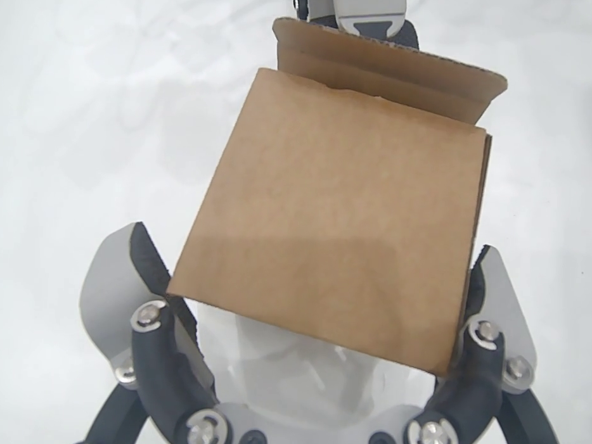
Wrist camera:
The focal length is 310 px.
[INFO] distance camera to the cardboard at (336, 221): 9.1 cm
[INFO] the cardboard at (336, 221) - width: 8.3 cm
